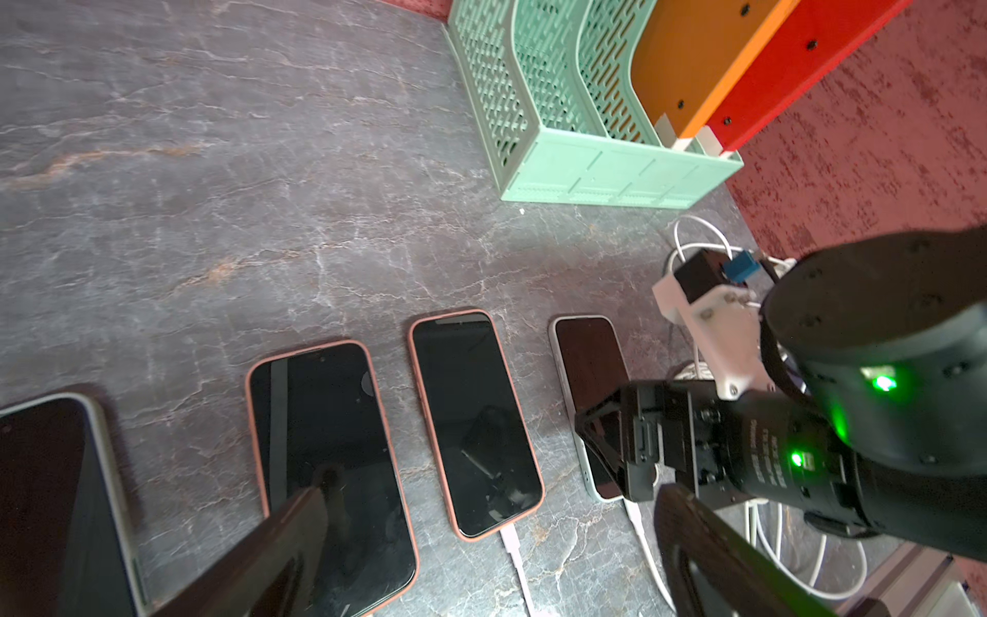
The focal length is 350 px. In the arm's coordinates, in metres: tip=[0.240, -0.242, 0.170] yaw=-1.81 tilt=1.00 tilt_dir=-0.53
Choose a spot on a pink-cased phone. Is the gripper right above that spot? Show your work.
Pink-cased phone: pixel (472, 422)
Where the gripper would land: (390, 498)
Error right in the picture ≈ 0.055 m
Error up in the picture ≈ 0.047 m
Picture right, in the arm's axes = (cos(yaw), sin(yaw)) = (cos(-1.81), sin(-1.81)) = (-0.237, -0.972)
Picture up, in the arm's axes = (-sin(yaw), cos(yaw)) = (0.972, -0.237)
Move = error right × picture right + error up × picture up = 0.055 × (-0.237, -0.972) + 0.047 × (0.972, -0.237) = (0.033, -0.065) m
Goal = tip + move = (0.240, -0.242) + (0.033, -0.065) = (0.273, -0.307) m
Distance to move = √(0.033² + (-0.065)²) = 0.073 m
Lined up (within 0.02 m)? 0.073 ≥ 0.02, so no
